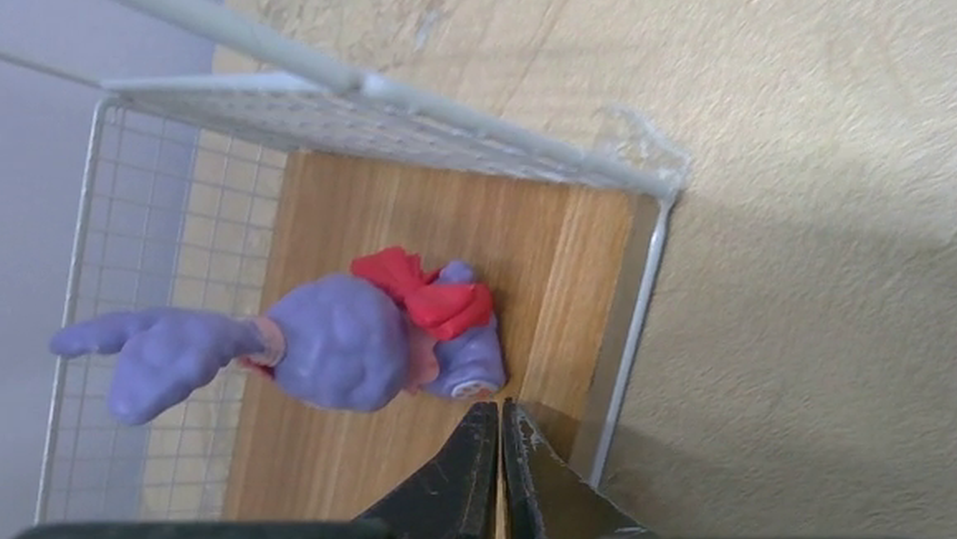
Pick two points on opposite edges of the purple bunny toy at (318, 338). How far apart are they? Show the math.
Physical size ≈ 7.8 cm
Edges: (116, 366), (492, 314)
Size in pixels = √((492 − 116)² + (366 − 314)²) = 380 px
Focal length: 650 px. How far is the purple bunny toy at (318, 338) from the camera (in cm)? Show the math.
Depth = focal length × physical size / size in pixels = 650 × 7.8 / 380 = 13.3 cm
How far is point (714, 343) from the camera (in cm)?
13.4
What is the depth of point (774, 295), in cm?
12.5
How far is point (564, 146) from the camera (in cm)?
11.5
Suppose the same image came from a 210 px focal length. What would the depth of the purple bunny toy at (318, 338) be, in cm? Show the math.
Depth = focal length × physical size / size in pixels = 210 × 7.8 / 380 = 4.3 cm
